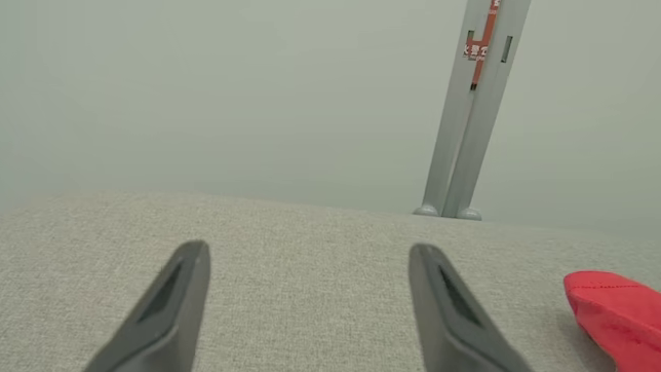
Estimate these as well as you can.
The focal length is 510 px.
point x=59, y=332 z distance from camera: 27.9 cm
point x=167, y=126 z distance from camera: 73.6 cm
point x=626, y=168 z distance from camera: 79.4 cm
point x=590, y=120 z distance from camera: 76.1 cm
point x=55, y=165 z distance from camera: 75.1 cm
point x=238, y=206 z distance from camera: 45.4 cm
